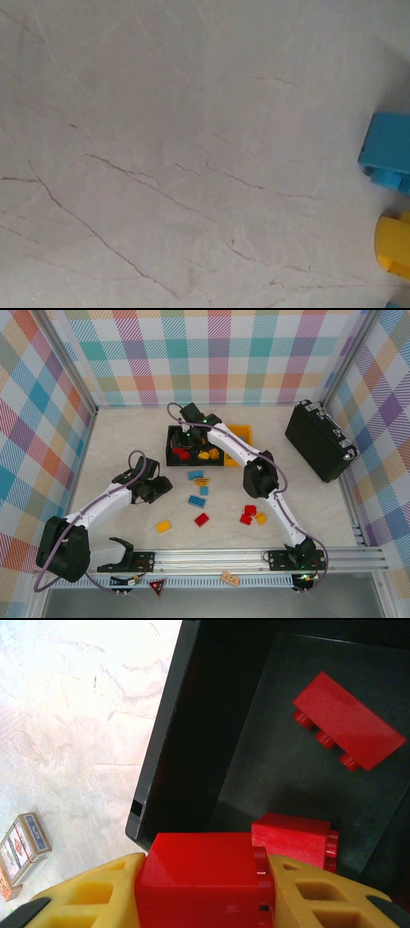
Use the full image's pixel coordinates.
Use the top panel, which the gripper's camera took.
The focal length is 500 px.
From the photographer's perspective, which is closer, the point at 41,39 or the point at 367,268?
the point at 41,39

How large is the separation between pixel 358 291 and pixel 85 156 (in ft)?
0.414

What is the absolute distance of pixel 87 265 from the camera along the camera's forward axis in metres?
0.141

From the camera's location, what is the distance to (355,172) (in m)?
0.193

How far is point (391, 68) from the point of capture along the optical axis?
0.638 ft

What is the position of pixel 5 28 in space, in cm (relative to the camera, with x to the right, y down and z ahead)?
(-4.9, -3.1, 12.2)

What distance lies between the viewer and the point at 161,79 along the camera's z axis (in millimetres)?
147

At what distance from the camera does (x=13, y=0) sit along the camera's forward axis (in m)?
0.122

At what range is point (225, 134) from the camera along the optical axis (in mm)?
161

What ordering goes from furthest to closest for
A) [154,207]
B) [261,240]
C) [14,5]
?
[261,240], [154,207], [14,5]

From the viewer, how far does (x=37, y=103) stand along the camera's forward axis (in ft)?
0.421

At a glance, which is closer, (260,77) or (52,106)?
(52,106)

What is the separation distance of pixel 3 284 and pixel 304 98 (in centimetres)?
11.2

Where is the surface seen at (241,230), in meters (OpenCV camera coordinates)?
(0.012, 0.025, 0.169)

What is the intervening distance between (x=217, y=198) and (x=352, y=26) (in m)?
0.074

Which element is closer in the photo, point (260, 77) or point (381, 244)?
point (260, 77)

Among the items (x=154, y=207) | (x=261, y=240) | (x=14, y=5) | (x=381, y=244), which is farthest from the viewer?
(x=381, y=244)

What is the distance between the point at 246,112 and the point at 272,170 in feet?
0.073

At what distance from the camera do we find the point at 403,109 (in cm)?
20.1

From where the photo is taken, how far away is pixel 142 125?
0.145 meters

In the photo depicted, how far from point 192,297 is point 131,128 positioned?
6.0cm

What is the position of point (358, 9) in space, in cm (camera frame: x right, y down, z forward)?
(5.0, -4.7, 18.2)

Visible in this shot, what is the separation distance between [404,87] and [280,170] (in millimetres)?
60
